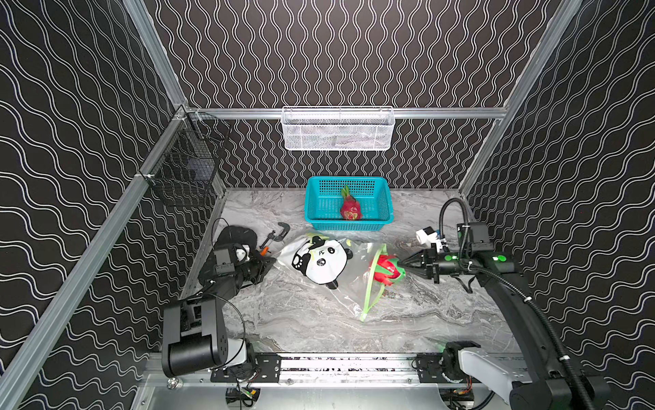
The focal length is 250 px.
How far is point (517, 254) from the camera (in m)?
0.910
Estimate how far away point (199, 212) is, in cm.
108.4
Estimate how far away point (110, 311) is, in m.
0.642
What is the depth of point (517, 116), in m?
0.925
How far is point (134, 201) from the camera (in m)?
0.677
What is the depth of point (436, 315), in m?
0.868
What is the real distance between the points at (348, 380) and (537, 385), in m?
0.492
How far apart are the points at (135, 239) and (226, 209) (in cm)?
45.6
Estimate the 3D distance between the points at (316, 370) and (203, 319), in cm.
46.5
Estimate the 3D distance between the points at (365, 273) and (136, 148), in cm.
74.8
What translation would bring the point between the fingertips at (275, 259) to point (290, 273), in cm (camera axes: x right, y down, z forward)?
5.4, 4.8, -1.0
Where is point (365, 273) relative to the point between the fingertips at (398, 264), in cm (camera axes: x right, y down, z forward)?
-8.2, 3.7, 5.7
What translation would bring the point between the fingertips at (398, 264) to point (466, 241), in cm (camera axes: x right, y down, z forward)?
14.2, -7.1, -8.0
